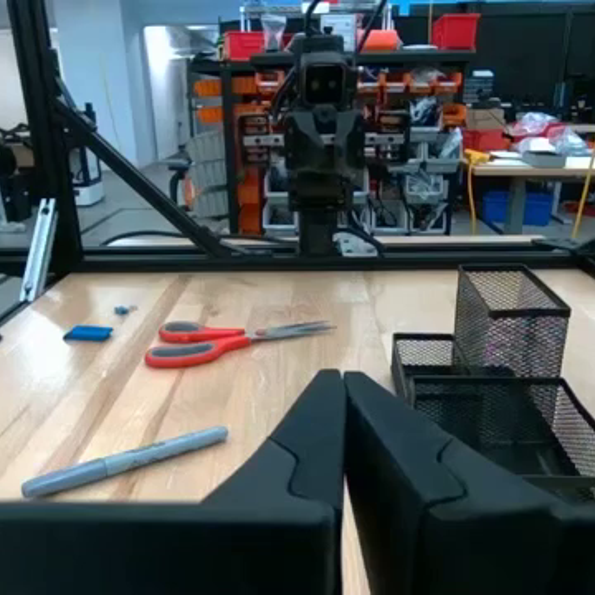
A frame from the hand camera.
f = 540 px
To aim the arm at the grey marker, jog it 13.7 cm to the left and 17.1 cm down.
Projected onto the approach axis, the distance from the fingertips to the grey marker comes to 19.1 cm.
